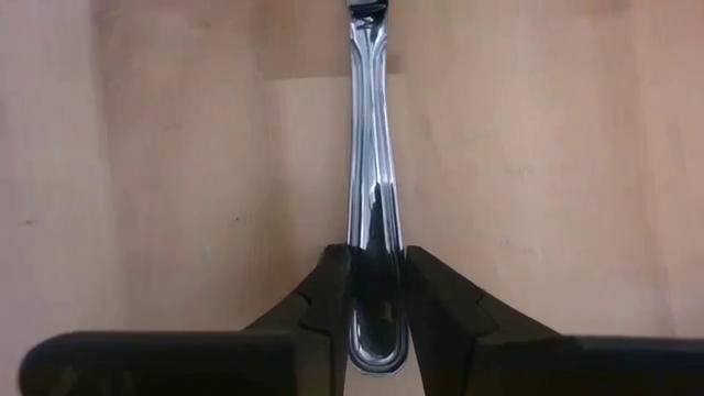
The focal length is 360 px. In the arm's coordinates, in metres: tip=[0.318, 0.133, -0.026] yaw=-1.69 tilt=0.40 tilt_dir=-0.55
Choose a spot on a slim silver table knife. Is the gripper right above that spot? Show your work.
Slim silver table knife: at (377, 322)
Spot straight below the gripper: (383, 260)
Gap right in the image ≈ -0.006 m
Gap up in the image ≈ -0.013 m
Image right, in the arm's axes = (cos(yaw), sin(yaw)) = (cos(-1.69), sin(-1.69)) = (-0.119, -0.993)
Image up, in the arm's axes = (-sin(yaw), cos(yaw)) = (0.993, -0.119)
Move = gap right · image right + gap up · image up = -0.006 · (-0.119, -0.993) + (-0.013) · (0.993, -0.119) = (-0.012, 0.008) m
New position = tip + move = (0.318, 0.133) + (-0.012, 0.008) = (0.306, 0.141) m
Distance to move = √((-0.012)² + 0.008²) = 0.014 m
Lined up (within 0.02 m)? 0.014 < 0.02, so yes
